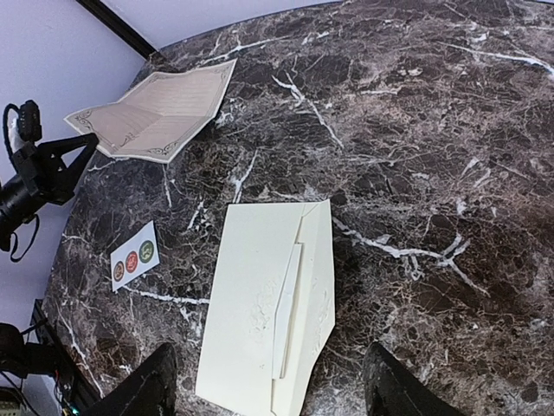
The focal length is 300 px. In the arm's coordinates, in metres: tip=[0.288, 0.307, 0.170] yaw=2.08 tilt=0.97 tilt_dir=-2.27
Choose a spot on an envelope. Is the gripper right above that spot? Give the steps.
Envelope: pixel (270, 321)
Where the gripper would land: (358, 343)
Offset right in the image: about -0.080 m
Offset up in the image: about 0.024 m
Image right, in the arm's axes = (cos(yaw), sin(yaw)) = (cos(2.08), sin(2.08)) = (-0.487, 0.873)
Image up, in the arm's axes = (-sin(yaw), cos(yaw)) = (-0.873, -0.487)
Move = offset right * image right + offset up * image up = -0.080 * (-0.487, 0.873) + 0.024 * (-0.873, -0.487) = (0.018, -0.082) m
Goal = tip + move = (0.288, 0.307) + (0.018, -0.082) = (0.306, 0.225) m
Length of the move = sqrt(0.018^2 + (-0.082)^2) = 0.084 m
Lined up (within 0.02 m)? 0.084 >= 0.02, so no
